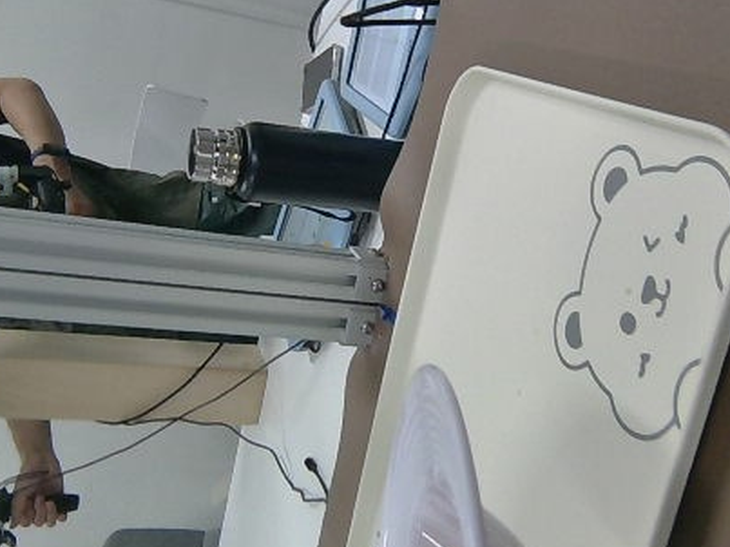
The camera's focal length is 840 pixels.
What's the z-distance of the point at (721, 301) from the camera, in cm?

29.2 centimetres

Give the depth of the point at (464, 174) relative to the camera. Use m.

0.496 metres

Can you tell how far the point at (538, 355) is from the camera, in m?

0.405 metres

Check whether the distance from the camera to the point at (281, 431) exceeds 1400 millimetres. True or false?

false

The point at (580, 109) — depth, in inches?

15.3 inches

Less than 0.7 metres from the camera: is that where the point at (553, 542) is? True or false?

true

